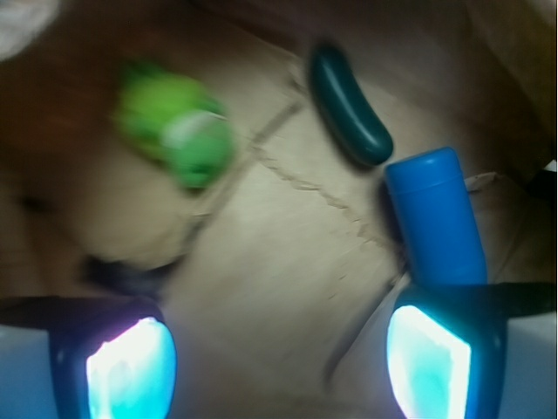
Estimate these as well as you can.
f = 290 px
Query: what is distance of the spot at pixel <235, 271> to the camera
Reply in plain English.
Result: Measured from the camera, the spot at pixel <235, 271> is 16.0 cm away.
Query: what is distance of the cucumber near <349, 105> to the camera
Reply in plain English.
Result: Measured from the camera, the cucumber near <349, 105> is 14.8 cm away.
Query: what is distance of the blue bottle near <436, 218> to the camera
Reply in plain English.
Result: Measured from the camera, the blue bottle near <436, 218> is 12.5 cm away.
